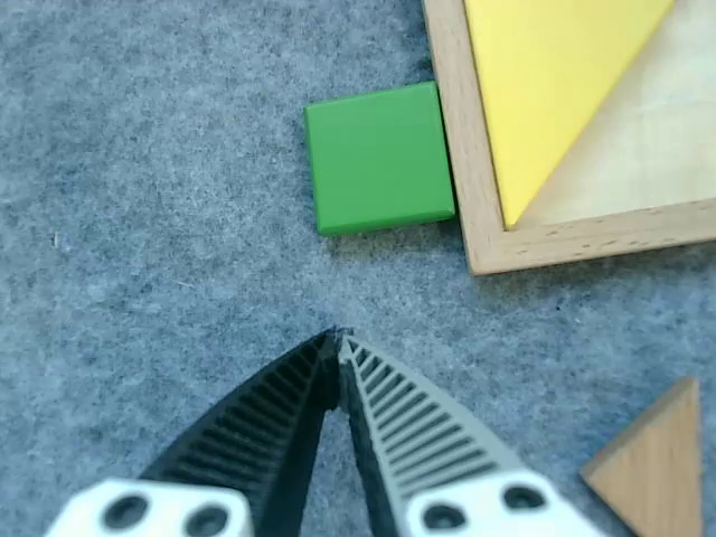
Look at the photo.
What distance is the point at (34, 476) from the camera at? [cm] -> 13.8
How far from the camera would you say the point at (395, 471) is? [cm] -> 8.0
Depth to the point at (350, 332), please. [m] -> 0.129
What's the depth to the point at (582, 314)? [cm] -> 12.4
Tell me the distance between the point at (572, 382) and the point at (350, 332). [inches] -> 2.2
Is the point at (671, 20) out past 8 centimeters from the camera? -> Yes.
